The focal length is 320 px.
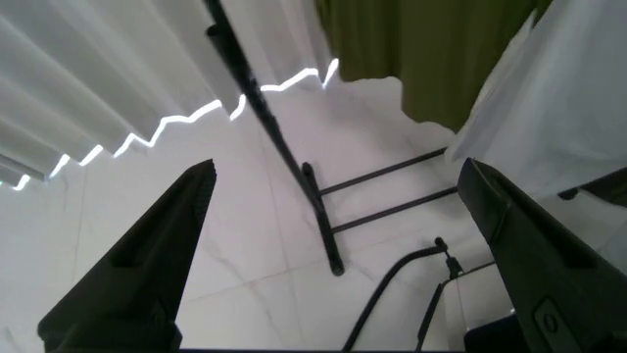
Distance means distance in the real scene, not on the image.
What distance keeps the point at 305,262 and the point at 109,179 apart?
921 millimetres

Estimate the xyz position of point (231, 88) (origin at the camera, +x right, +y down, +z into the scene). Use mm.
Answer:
(-326, -371, 1319)

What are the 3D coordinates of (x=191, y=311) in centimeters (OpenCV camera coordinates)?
(-38.0, 42.7, 101.5)

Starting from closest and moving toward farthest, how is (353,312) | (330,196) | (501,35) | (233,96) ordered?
1. (501,35)
2. (353,312)
3. (330,196)
4. (233,96)

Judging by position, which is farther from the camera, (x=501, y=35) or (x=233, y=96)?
(x=233, y=96)

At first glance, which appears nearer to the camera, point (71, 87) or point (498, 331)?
point (498, 331)

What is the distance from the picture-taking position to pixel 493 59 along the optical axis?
428 millimetres

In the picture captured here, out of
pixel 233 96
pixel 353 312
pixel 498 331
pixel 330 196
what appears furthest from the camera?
pixel 233 96

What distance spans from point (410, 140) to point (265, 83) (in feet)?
2.150

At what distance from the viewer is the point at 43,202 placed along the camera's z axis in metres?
1.344

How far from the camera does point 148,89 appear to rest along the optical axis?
1249mm

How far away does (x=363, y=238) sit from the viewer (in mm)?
1015

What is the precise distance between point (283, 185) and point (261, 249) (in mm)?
242

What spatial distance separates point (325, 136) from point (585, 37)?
0.922 m

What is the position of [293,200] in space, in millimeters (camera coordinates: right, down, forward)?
(-60, 79, 1128)

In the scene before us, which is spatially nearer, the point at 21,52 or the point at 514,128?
the point at 514,128

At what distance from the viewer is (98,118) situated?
126.2cm

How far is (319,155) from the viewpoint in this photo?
1.185m

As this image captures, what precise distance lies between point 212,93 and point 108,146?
505mm

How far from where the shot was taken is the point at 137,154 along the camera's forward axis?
1.357 m

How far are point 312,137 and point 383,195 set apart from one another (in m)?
0.358

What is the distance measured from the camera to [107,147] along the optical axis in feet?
4.440

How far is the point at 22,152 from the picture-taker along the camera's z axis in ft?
4.245
